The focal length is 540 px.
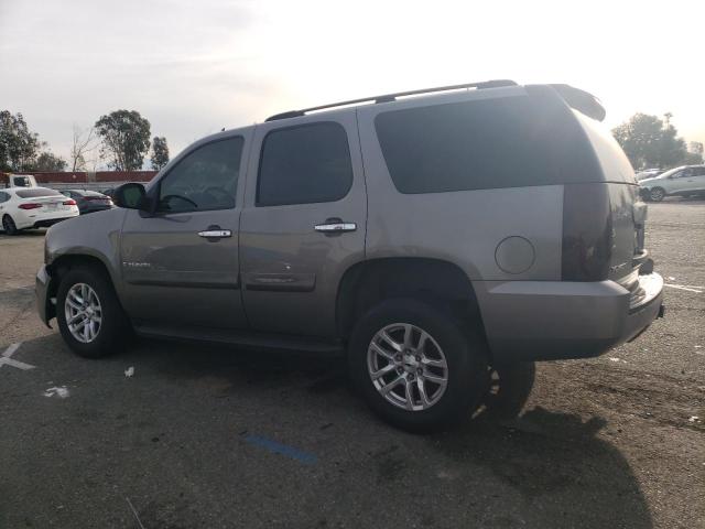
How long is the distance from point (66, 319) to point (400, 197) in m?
3.35

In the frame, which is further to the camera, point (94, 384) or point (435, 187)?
point (94, 384)

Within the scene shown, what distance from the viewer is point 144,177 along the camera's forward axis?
5203 cm

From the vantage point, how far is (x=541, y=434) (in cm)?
312

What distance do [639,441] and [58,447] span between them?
3.30 meters

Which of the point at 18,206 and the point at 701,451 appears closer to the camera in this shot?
the point at 701,451

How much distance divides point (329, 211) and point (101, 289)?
7.70 feet

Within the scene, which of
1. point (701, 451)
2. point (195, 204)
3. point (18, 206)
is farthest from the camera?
point (18, 206)

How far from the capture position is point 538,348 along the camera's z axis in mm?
2822

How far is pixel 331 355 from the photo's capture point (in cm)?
349

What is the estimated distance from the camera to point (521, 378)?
3938 mm

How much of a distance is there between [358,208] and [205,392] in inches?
71.0

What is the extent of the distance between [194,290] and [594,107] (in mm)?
2929

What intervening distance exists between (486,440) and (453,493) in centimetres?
59

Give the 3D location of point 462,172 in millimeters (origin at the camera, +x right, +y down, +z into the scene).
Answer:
(608, -510, 2982)

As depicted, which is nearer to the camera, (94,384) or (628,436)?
(628,436)

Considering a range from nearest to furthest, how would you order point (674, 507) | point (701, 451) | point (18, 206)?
point (674, 507)
point (701, 451)
point (18, 206)

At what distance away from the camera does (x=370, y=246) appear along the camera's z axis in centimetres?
318

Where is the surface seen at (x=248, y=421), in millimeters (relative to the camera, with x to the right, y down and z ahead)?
(-660, 995, 3410)

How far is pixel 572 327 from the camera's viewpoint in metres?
2.69

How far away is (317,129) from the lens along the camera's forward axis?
11.7ft

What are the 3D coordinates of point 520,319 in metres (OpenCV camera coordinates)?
(0.87, 0.28, 2.79)

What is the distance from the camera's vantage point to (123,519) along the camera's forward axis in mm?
2430
